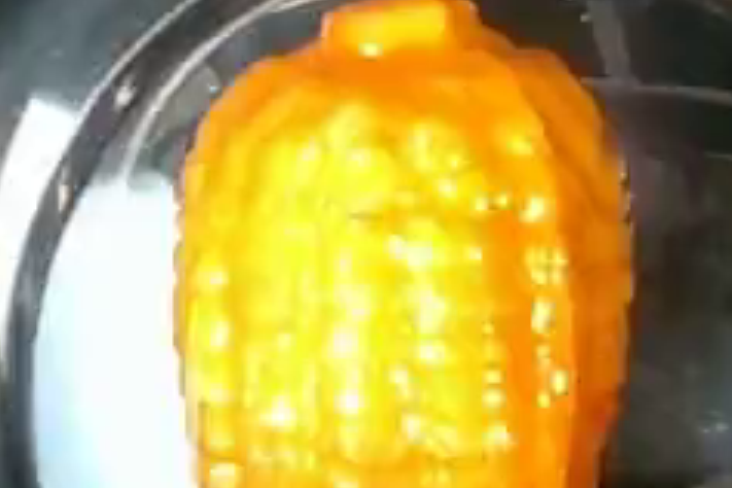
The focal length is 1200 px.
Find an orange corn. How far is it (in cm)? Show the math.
Location: (406, 236)
Edge pixels: (193, 433), (603, 433)
Size in pixels = 603 - 193 = 410 px
Actual size ~ 3.7 cm
Distance = focal length * actual size / size in pixels = 1200 * 3.7 / 410 = 10.8 cm
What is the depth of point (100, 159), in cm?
16.1
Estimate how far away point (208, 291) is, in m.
0.10
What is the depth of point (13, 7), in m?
0.16
